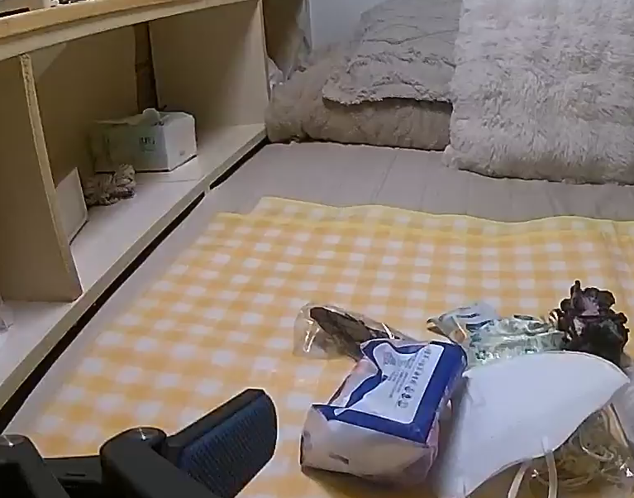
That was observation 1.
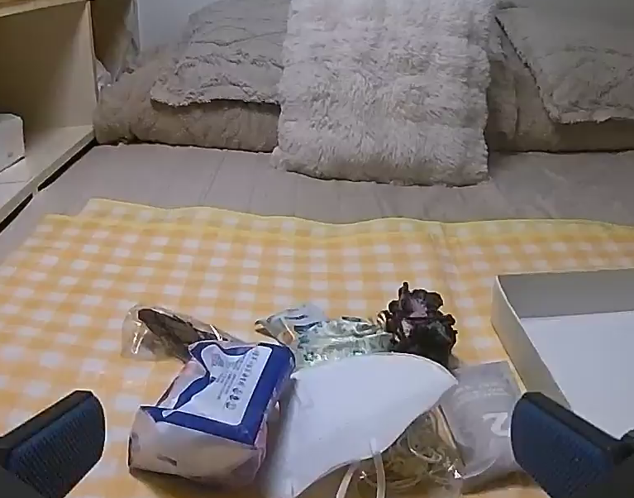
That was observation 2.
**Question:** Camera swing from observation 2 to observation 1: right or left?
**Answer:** Left

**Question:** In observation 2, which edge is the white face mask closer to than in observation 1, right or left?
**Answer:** Left

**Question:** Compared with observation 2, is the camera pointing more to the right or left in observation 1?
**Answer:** Left

